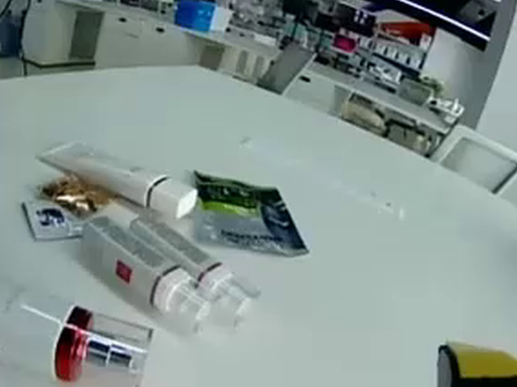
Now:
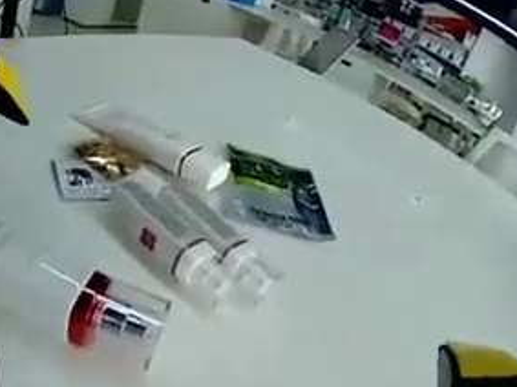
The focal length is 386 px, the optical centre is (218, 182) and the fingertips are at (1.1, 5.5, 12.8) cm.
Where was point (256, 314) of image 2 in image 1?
[238, 333]
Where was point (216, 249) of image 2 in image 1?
[192, 274]
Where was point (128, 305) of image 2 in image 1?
[111, 337]
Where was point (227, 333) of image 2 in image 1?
[210, 354]
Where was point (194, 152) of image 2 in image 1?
[161, 182]
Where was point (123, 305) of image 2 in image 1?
[106, 337]
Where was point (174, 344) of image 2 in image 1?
[159, 369]
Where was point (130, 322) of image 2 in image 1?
[114, 352]
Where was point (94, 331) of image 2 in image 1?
[80, 364]
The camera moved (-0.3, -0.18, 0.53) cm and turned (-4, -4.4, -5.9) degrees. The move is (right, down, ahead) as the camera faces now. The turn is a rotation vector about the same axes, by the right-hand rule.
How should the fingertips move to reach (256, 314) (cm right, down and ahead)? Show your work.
In image 1: (238, 333)
Lens distortion: small
Without the rotation = (238, 333) rotated by (4, 4.4, 5.9) degrees = (253, 306)
Disparity in y = 306 - 314 = -8 px, too small to triangulate
Depth ≈ 26.6 cm
Right of the camera ≈ 2.8 cm
Down from the camera ≈ 9.6 cm
Offset = (right, down, depth) - fingertips = (2.8, 9.6, 26.6) - (1.1, 5.5, 12.8) = (1.7, 4.1, 13.8) cm
Is that point where the fingertips would close? no
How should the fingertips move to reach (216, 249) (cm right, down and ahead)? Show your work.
In image 1: (192, 274)
Lens distortion: small
Without the rotation = (192, 274) rotated by (4, 4.4, 5.9) degrees = (214, 244)
Disparity in y = 244 - 249 = -5 px, too small to triangulate
Depth ≈ 27.4 cm
Right of the camera = (x - centre x) · depth / focal length = (216 - 218) · 27.4 / 386 = -0.1 cm
Down from the camera = (y - centre y) · depth / focal length = (249 - 182) · 27.4 / 386 = 4.8 cm
Offset = (right, down, depth) - fingertips = (-0.1, 4.8, 27.4) - (1.1, 5.5, 12.8) = (-1.2, -0.7, 14.6) cm
Is that point where the fingertips would close? no
